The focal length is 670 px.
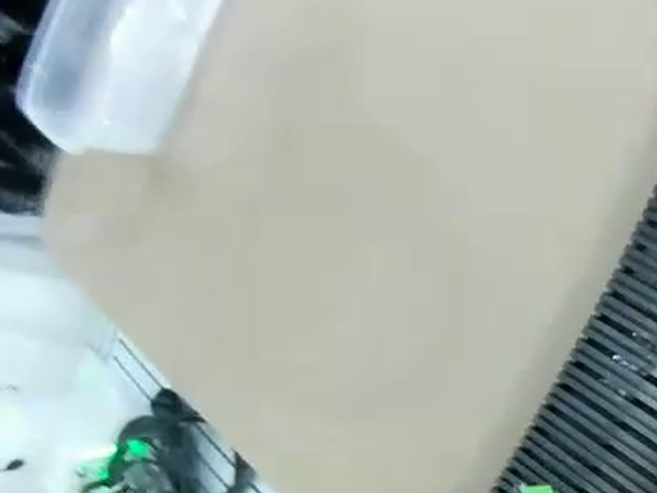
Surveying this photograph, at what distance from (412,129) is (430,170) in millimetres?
40

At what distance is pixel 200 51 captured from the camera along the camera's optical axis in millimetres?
712

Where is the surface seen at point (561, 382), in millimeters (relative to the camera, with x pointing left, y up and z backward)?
(-141, -80, -384)

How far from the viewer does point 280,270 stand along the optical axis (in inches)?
22.94

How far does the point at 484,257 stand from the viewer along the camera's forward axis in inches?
18.01

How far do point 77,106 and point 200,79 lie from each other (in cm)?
17.9

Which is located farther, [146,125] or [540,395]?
[146,125]

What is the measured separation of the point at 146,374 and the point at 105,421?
91 mm

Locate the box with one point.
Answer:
[125,17]

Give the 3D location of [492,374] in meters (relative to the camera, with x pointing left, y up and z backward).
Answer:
(-0.111, -0.085, -0.438)

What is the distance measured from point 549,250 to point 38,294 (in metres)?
1.88

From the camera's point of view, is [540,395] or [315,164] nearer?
[540,395]

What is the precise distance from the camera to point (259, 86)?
0.64m

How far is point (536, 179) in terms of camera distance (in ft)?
1.45

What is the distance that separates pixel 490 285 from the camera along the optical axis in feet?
1.48

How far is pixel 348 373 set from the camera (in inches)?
20.38

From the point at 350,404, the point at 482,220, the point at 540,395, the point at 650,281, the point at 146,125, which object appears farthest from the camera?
the point at 146,125

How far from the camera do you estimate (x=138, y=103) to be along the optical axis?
0.68m
